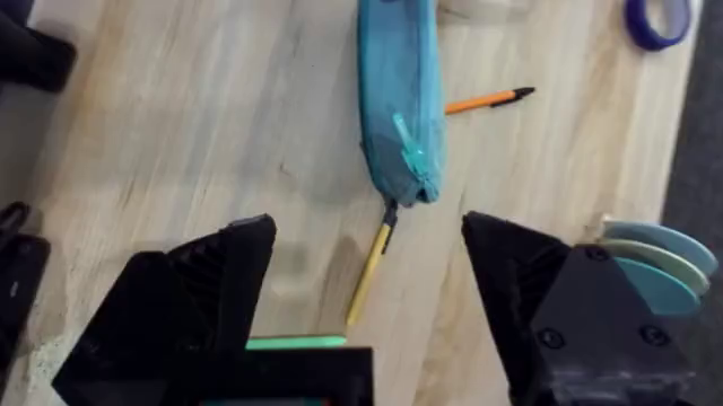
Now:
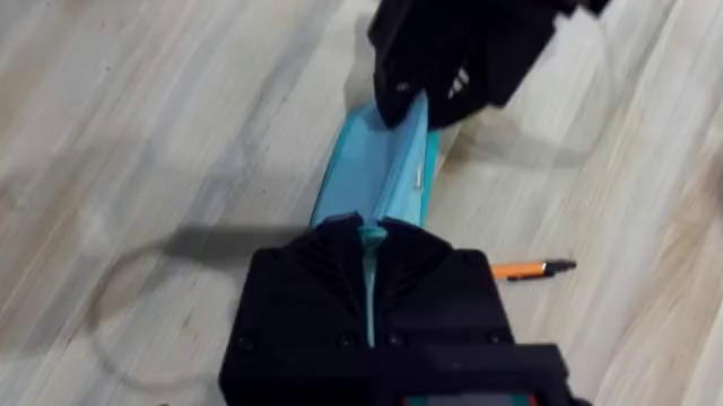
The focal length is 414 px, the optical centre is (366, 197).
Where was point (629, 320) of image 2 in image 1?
[577, 125]
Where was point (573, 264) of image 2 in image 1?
[532, 89]
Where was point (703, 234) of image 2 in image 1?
[615, 57]
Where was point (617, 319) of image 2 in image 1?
[568, 125]
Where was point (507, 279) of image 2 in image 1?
[490, 106]
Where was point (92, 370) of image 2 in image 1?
[225, 210]
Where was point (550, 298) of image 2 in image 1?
[522, 115]
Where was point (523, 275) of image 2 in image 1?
[501, 101]
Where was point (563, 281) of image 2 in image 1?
[528, 101]
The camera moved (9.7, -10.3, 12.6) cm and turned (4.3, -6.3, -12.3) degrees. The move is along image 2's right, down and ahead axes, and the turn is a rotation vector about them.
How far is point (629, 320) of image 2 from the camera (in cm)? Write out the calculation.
In image 1: (577, 125)
Lens distortion: small
With the camera's turn undone = (577, 125) rotated by (-4.3, 6.3, 12.3) degrees = (644, 207)
Shift in y = 207 - 320 = -113 px
Pixels from centre = 207 - 197 = 10 px
Depth = (focal length · move down - pixels from centre · move ahead) / shift = (414 · (-10.3) - 10 · 12.6) / (-113) = (-4264.2 - 126) / (-113) = -4390.2 / (-113) = 38.9 cm
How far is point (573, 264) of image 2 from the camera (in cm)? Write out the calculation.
In image 1: (532, 89)
Lens distortion: small
With the camera's turn undone = (532, 89) rotated by (-4.3, 6.3, 12.3) degrees = (602, 161)
Shift in y = 161 - 264 = -103 px
Pixels from centre = 161 - 197 = -36 px
Depth = (focal length · move down - pixels from centre · move ahead) / shift = (414 · (-10.3) - (-36) · 12.6) / (-103) = (-4264.2 - (-453.6)) / (-103) = -3810.6 / (-103) = 37.0 cm
